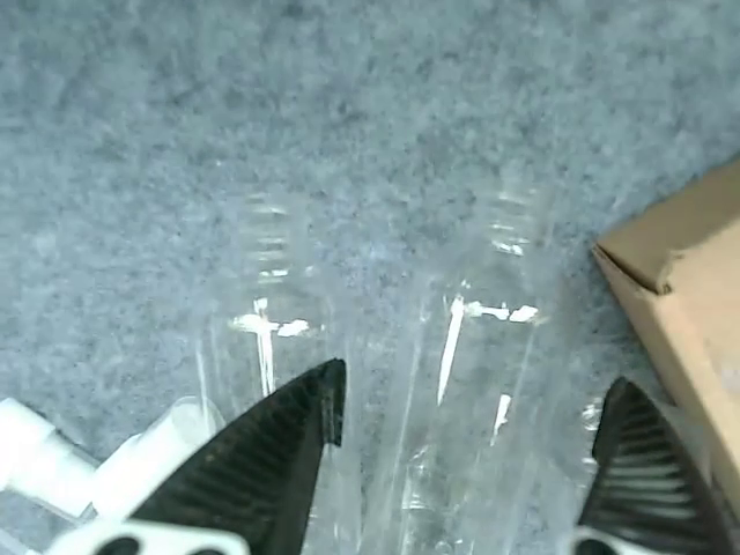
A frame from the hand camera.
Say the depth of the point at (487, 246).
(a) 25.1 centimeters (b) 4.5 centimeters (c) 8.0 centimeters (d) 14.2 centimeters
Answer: d
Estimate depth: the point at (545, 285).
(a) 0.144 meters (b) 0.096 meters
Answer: a
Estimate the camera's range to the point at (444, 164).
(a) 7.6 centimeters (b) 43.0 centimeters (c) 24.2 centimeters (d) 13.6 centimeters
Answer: d
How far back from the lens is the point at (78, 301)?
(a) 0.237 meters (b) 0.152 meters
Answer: b
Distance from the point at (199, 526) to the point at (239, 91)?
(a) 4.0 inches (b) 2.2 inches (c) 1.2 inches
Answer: a
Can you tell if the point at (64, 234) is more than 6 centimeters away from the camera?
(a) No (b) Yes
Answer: b
